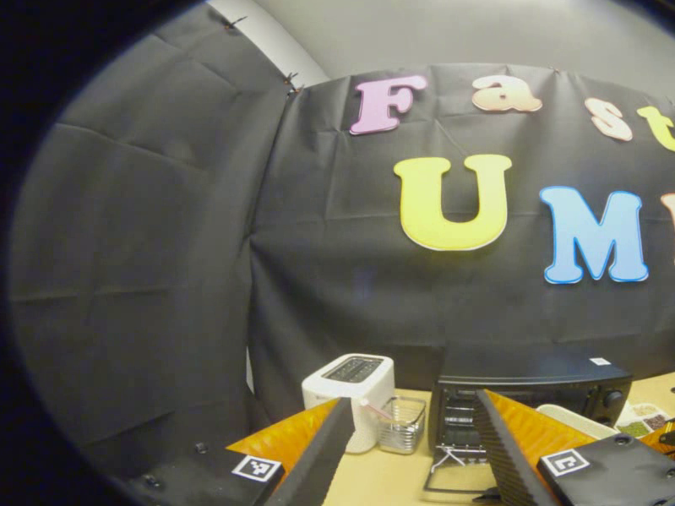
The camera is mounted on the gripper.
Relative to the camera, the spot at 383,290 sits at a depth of 30 in.
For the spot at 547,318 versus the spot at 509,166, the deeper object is the spot at 509,166.
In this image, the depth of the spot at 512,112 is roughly 28 in.
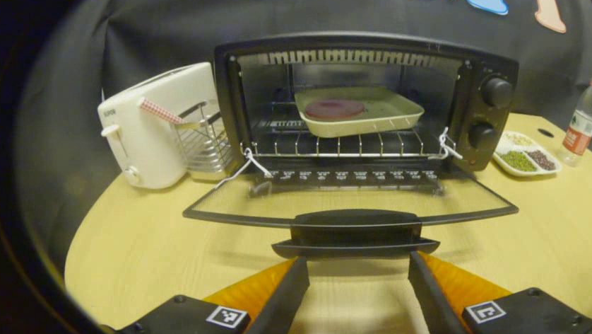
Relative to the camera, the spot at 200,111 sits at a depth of 15 in.
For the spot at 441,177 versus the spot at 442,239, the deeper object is the spot at 441,177.
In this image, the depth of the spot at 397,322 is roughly 5 in.
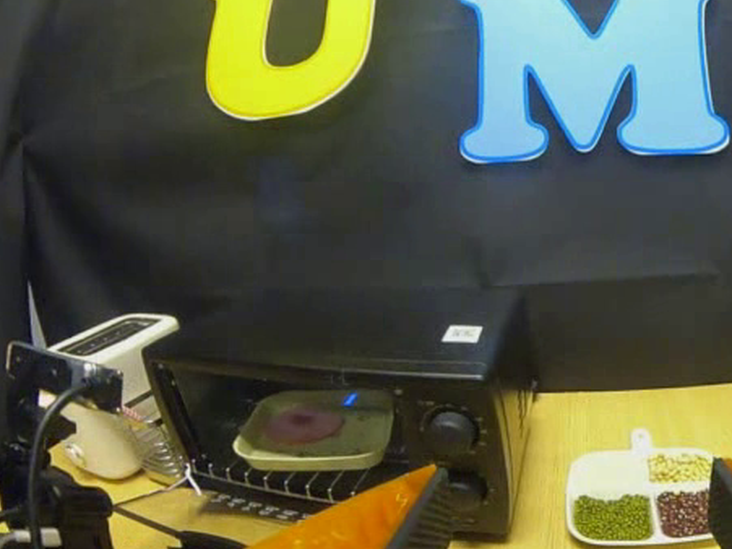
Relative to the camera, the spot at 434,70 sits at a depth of 26 in.
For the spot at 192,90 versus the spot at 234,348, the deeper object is the spot at 192,90.
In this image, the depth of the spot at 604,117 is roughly 23 in.
